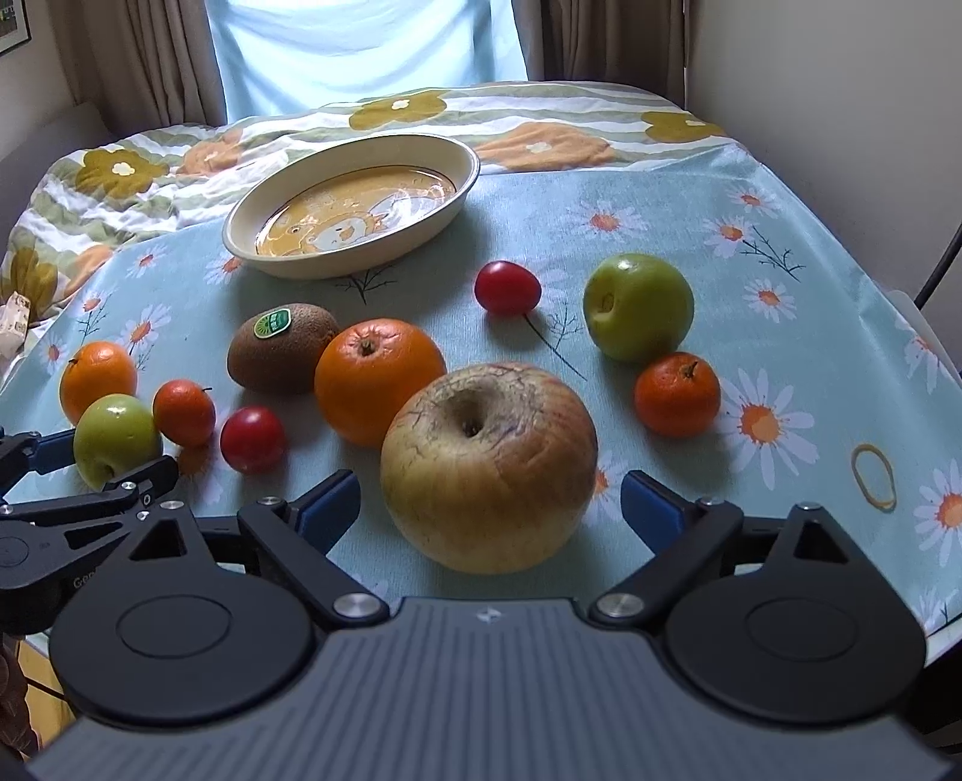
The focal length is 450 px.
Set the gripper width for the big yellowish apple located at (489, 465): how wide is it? approximately 6.7 centimetres
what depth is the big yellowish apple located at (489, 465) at approximately 12.1 centimetres
